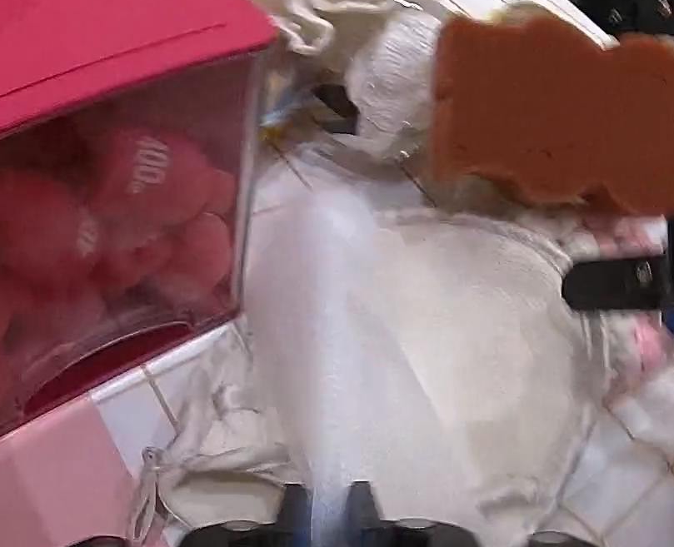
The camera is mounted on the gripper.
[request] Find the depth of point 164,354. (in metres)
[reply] 0.214
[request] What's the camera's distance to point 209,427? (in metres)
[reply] 0.191
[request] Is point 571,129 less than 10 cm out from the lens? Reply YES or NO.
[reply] NO.
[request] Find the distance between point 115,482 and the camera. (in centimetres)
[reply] 18.4
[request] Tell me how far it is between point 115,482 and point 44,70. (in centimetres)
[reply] 12.9
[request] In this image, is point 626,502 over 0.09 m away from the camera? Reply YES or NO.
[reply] YES.
